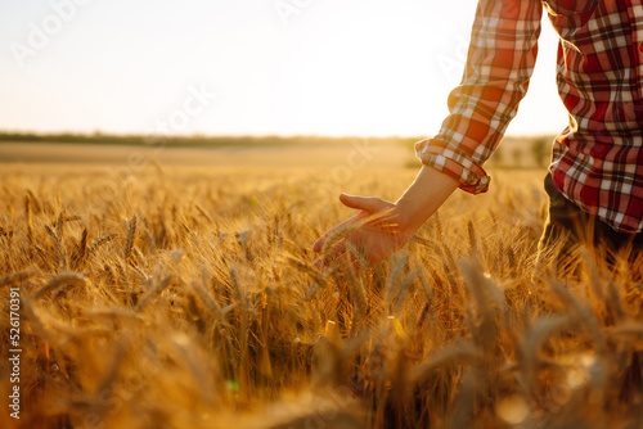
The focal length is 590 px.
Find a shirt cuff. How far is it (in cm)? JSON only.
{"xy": [453, 165], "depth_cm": 86.8}
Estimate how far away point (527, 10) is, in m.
0.88
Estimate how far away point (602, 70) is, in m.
0.85
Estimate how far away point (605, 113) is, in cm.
85.7
